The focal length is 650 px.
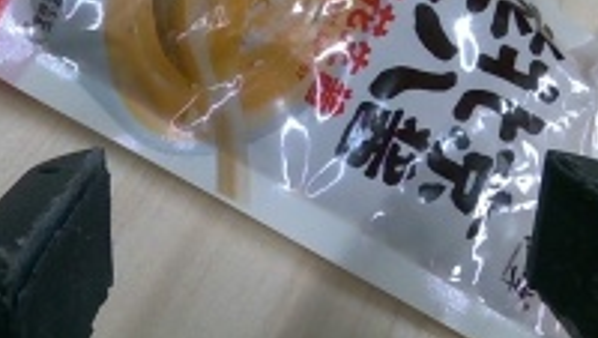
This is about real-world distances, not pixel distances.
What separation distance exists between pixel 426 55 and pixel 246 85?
0.124 ft

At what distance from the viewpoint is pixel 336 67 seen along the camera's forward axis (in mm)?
132

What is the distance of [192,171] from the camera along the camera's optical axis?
0.424 feet

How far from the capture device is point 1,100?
0.13m

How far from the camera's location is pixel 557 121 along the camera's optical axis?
136 mm

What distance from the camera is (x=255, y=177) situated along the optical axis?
128 millimetres

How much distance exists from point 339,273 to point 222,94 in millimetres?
43

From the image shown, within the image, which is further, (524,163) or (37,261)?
(524,163)

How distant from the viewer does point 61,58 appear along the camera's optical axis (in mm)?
128

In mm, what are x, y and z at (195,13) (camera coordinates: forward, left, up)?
(128, 21, 31)

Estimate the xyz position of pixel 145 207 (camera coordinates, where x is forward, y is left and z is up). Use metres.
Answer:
(0.130, 0.031, -0.008)

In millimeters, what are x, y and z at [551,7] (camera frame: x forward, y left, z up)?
(167, -64, 41)

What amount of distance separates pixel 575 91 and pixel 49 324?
0.12m

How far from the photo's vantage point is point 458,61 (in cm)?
13.5

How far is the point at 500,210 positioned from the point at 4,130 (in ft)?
0.34

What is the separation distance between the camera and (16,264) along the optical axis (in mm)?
62

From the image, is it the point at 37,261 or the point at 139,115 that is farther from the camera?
the point at 139,115

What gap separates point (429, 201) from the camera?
130mm

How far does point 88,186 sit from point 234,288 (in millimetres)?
54

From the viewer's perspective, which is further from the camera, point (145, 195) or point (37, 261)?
point (145, 195)
